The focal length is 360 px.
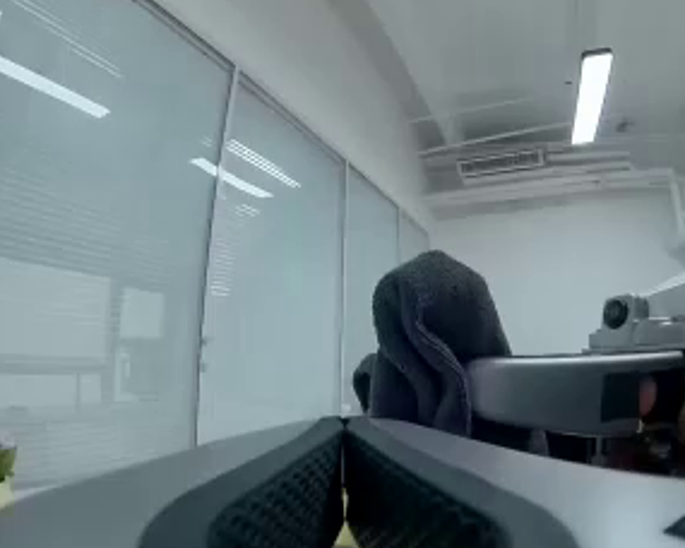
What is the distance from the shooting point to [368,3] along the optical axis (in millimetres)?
2064

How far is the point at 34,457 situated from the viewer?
744mm

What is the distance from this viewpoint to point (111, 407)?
0.97 m

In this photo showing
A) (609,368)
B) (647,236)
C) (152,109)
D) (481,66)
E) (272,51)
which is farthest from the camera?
(647,236)

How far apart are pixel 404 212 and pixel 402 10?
1.77 m

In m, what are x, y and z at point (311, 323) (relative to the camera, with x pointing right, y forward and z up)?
(-0.166, 1.928, -0.265)

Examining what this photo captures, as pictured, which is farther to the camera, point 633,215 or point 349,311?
point 633,215

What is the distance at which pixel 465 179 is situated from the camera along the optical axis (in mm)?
3624

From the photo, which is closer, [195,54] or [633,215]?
[195,54]

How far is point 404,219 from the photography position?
11.024 feet

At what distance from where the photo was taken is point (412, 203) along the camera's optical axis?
3549 mm

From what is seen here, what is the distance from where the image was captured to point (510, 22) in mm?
2148

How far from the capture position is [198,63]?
1.27 meters

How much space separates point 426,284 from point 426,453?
2.83 inches

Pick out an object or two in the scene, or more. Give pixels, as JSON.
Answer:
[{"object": "glass partition wall", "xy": [27, 248]}]

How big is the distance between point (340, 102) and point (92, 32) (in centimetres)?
169.0

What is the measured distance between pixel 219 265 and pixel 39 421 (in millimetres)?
816

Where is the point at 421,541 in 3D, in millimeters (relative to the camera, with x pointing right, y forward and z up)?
(19, 77, -65)
